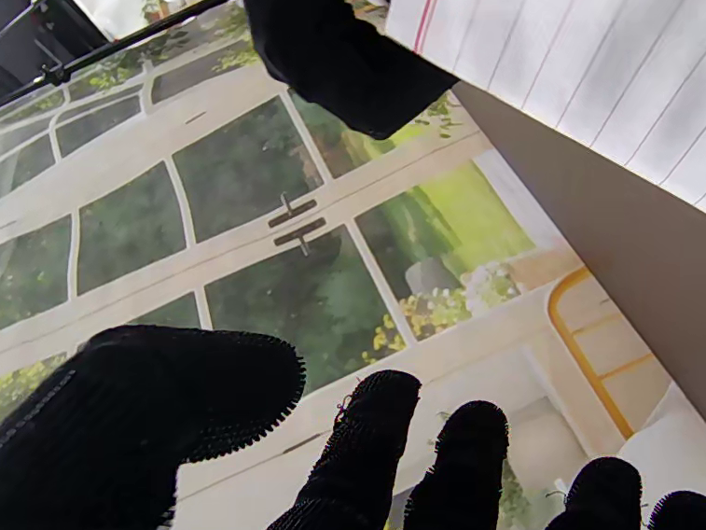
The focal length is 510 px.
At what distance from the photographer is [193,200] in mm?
759

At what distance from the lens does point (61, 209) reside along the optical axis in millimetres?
840

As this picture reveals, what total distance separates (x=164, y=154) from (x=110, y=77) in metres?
0.299

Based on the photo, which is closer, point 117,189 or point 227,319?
point 227,319

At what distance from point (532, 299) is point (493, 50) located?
37.8cm

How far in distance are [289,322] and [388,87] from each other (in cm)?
39.5

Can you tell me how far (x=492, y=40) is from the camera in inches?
8.00

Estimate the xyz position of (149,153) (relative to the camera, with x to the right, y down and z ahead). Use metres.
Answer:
(-0.320, -0.176, 0.854)

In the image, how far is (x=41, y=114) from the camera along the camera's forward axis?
1.024 metres

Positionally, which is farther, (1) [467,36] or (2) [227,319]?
(2) [227,319]

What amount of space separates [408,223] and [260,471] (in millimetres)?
322

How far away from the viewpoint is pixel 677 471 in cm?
42.8

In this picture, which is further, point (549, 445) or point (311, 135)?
point (311, 135)

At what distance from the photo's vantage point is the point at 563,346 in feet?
1.651

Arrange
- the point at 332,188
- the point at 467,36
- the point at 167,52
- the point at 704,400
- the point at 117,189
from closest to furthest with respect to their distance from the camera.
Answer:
1. the point at 467,36
2. the point at 704,400
3. the point at 332,188
4. the point at 117,189
5. the point at 167,52

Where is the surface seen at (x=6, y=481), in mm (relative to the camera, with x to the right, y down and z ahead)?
(-36, 22, 55)

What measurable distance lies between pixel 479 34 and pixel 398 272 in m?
0.396

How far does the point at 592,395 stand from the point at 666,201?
0.743ft

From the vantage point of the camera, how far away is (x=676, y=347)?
422 millimetres

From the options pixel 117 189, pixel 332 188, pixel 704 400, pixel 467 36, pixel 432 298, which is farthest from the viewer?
pixel 117 189

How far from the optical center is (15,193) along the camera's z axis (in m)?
0.902

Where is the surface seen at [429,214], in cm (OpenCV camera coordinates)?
(9.5, -6.1, 62.1)

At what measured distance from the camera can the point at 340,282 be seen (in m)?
0.600
